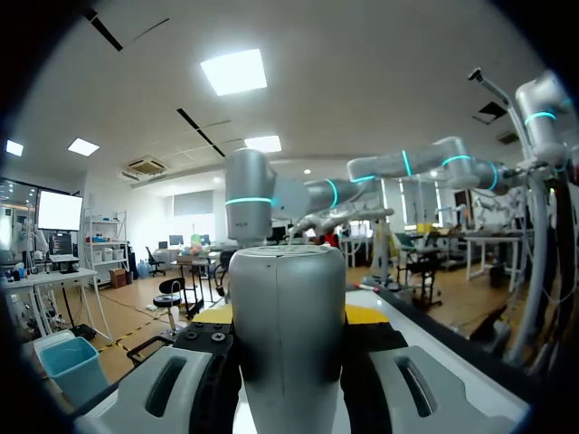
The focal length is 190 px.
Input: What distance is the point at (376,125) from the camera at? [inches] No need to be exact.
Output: 104 inches.
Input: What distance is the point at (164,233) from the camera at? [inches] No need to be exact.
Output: 189 inches.
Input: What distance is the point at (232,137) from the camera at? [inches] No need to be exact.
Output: 114 inches.
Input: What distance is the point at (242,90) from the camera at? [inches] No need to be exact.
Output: 67 inches.
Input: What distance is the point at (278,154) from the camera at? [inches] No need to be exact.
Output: 150 inches.
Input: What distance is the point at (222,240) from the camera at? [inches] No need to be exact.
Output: 191 inches.
